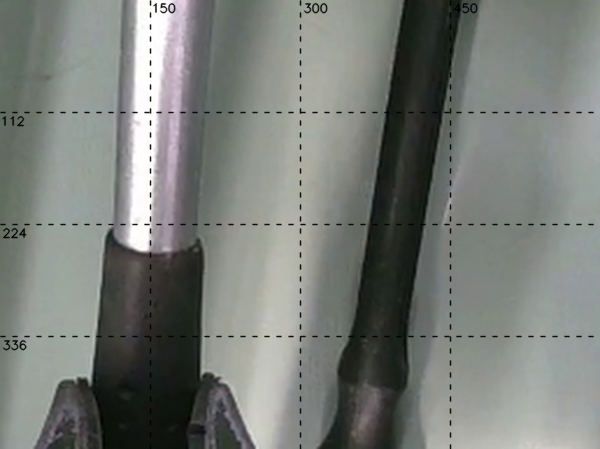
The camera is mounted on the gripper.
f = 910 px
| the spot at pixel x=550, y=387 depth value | 19.1 cm |
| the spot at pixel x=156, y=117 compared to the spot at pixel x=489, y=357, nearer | the spot at pixel x=156, y=117 |
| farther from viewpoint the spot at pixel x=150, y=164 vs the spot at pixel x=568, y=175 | the spot at pixel x=568, y=175 |
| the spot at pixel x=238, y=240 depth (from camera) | 21.3 cm |
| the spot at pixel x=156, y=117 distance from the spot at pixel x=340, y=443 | 10.5 cm |
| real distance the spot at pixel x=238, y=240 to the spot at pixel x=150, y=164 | 9.6 cm |
